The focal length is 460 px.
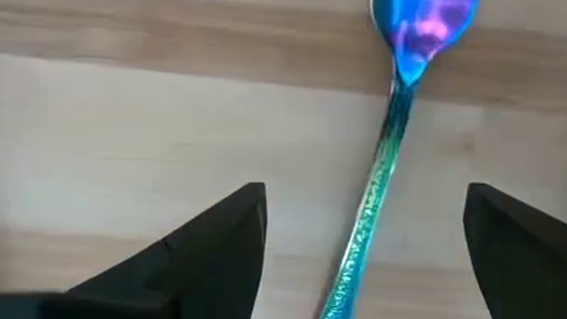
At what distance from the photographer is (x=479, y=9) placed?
10.9 cm

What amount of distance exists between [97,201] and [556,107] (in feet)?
0.443

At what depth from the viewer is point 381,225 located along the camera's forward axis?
0.473 ft

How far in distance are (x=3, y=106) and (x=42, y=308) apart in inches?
4.34

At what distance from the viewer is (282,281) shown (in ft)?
0.518

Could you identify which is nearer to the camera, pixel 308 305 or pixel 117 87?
pixel 117 87

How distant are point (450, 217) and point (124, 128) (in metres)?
0.099

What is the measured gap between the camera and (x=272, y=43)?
0.117m

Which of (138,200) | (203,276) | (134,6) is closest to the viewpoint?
(203,276)

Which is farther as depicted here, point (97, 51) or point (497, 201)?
point (97, 51)

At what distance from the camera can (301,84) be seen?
12.2 cm

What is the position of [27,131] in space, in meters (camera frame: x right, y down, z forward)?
(-0.070, -0.008, 0.134)

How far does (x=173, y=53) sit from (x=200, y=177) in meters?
0.037

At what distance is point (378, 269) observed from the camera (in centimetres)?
15.3

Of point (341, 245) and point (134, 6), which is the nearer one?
point (134, 6)

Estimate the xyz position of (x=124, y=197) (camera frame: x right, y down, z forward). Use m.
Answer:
(-0.047, 0.011, 0.144)

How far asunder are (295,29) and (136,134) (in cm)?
5.4

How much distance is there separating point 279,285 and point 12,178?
0.088 m

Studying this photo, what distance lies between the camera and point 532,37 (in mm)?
111

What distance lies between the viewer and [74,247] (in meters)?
0.155

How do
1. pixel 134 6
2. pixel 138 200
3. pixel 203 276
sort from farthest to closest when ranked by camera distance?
1. pixel 138 200
2. pixel 134 6
3. pixel 203 276

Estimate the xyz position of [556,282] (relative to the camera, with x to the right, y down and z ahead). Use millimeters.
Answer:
(41, 19, 68)

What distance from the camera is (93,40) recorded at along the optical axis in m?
0.119
